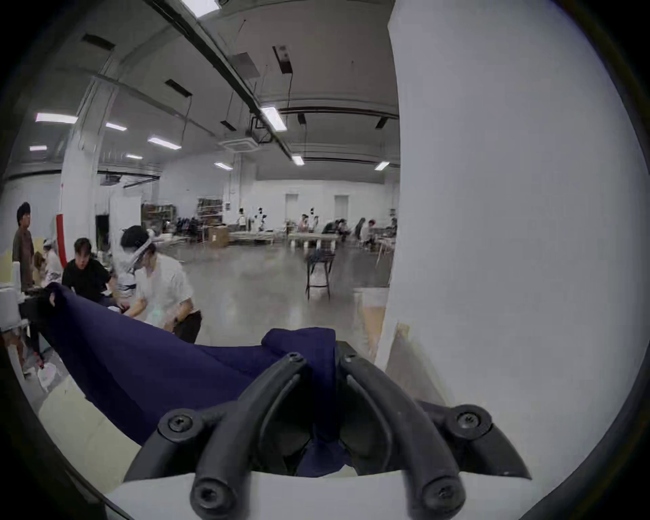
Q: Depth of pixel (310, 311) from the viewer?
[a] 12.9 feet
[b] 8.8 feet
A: b
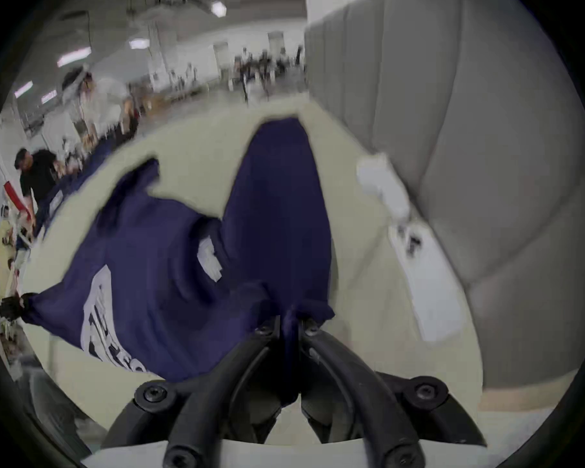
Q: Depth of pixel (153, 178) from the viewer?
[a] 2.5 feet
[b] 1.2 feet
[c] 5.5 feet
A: b
